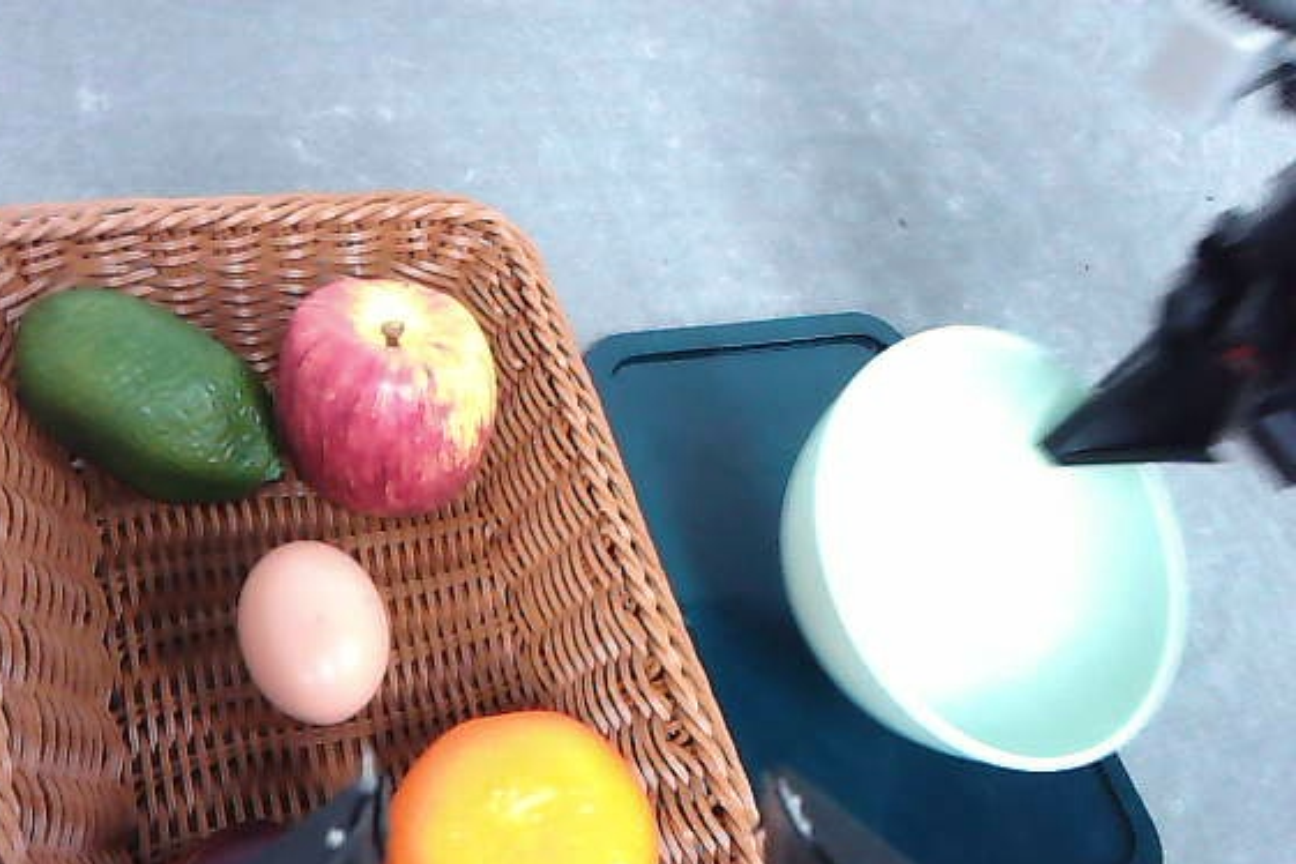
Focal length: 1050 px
Would the green fruit at x=132, y=386 be on the right or left hand side of a person facing the camera head-on? right
Suppose you trimmed away the right half of the picture. Would most of the bowl at x=985, y=590 remain? no
